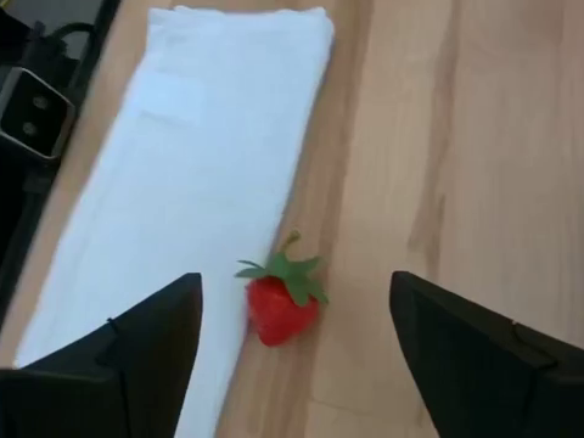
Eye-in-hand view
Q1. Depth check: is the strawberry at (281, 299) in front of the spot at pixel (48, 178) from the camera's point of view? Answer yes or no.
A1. Yes

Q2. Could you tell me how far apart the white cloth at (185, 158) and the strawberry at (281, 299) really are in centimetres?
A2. 10.2

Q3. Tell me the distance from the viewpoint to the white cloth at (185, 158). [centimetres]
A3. 21.9

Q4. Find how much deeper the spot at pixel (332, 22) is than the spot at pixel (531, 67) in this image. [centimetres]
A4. 3.2

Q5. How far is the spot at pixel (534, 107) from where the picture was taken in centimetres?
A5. 19.9

